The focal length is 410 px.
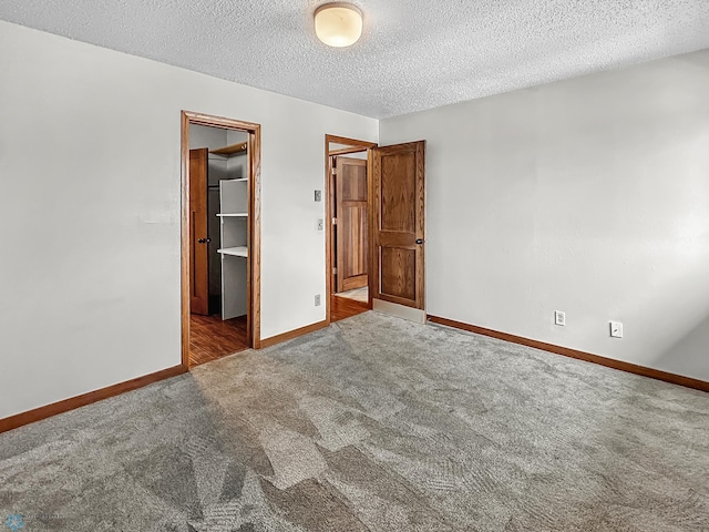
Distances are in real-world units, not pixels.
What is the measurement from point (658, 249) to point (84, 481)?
3907 millimetres

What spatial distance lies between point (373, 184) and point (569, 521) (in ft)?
13.2

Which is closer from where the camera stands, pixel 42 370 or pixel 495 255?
pixel 42 370

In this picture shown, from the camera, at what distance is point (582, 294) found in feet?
11.5

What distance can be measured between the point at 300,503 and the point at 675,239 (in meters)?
3.10

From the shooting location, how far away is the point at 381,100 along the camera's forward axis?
13.5ft

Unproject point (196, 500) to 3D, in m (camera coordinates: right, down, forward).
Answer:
(-0.69, 1.03, 1.79)

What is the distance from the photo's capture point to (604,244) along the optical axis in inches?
131

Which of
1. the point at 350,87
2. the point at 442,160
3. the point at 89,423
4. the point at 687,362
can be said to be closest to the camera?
the point at 89,423

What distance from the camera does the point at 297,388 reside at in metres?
2.95

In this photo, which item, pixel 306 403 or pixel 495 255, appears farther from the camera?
pixel 495 255

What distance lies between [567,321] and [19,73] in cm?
433

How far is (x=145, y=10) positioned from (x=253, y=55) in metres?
0.78

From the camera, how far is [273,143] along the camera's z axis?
3.82 metres

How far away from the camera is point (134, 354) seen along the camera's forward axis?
297 centimetres

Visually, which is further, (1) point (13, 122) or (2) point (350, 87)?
(2) point (350, 87)

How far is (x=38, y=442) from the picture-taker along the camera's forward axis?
7.45ft

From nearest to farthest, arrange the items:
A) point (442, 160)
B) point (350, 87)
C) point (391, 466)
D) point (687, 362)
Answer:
point (391, 466) → point (687, 362) → point (350, 87) → point (442, 160)

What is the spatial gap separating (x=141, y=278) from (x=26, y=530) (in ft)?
5.52

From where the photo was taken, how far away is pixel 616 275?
329 cm

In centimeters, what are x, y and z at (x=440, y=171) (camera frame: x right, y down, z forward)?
(94, -104, 446)

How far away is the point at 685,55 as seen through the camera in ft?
9.43

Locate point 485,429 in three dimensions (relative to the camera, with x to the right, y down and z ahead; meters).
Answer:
(0.77, 0.95, 2.38)
